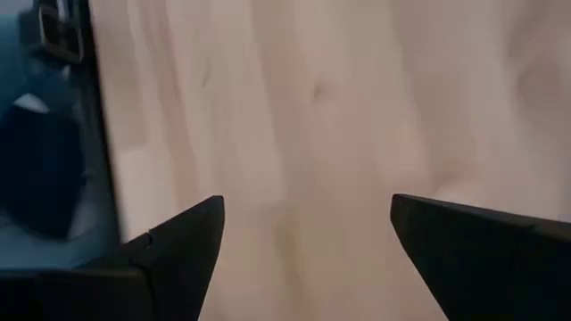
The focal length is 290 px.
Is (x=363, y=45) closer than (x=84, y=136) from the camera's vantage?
Yes

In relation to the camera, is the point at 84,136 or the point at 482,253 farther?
the point at 84,136

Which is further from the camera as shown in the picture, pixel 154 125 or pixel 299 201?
pixel 154 125

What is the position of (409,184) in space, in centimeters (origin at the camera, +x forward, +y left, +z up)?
(28.6, -12.4, -2.4)

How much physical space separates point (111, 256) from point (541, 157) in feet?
1.16

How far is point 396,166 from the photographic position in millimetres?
288

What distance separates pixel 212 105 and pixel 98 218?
180 mm

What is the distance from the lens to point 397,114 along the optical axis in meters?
0.29

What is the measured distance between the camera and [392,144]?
0.29m

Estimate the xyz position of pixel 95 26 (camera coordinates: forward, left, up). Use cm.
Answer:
(33.8, 22.2, 15.8)

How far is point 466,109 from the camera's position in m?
0.28

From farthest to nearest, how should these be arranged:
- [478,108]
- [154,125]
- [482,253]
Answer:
1. [154,125]
2. [478,108]
3. [482,253]

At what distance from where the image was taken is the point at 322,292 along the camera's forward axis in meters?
0.29

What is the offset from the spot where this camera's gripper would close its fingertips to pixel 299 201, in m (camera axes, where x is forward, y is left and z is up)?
(0.189, -0.005, -0.024)

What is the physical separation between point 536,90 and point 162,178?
38.9 cm

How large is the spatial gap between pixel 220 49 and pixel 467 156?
0.28 m

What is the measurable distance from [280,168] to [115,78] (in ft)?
0.71

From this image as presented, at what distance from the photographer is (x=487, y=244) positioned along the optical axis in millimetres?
67

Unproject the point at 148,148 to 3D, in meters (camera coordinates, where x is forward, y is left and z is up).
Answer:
(0.321, 0.151, 0.013)

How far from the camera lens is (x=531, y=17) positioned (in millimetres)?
282

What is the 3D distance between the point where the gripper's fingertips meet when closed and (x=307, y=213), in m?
0.19

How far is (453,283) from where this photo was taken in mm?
77

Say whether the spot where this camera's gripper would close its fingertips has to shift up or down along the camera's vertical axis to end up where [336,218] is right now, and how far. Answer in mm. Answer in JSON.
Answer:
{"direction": "down", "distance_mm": 40}

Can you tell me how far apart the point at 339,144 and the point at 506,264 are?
0.24 metres

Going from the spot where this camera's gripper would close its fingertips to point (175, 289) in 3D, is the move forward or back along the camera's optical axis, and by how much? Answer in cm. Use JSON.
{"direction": "back", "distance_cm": 4.0}

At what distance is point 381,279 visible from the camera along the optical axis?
11.16 inches

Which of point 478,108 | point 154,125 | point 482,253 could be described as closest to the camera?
point 482,253
